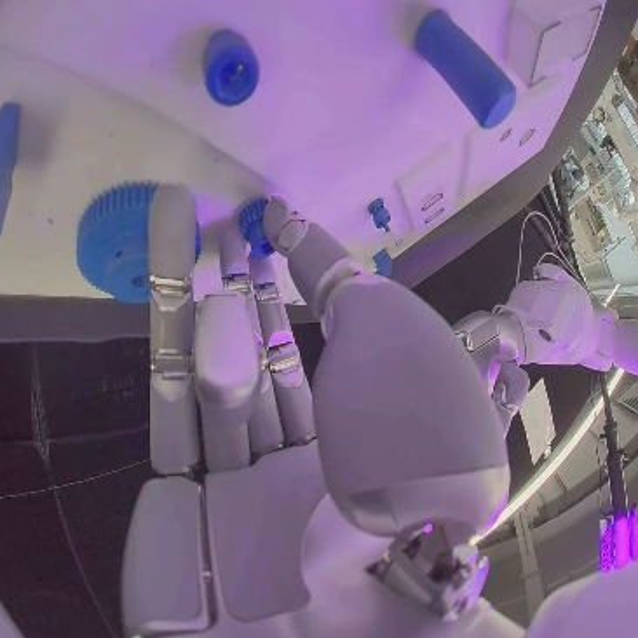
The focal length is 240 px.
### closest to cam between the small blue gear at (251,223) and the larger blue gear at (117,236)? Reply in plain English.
The larger blue gear is in front.

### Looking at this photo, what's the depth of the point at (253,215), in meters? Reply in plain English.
The camera is 0.11 metres from the point at (253,215).

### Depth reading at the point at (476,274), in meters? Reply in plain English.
0.64 metres or so.

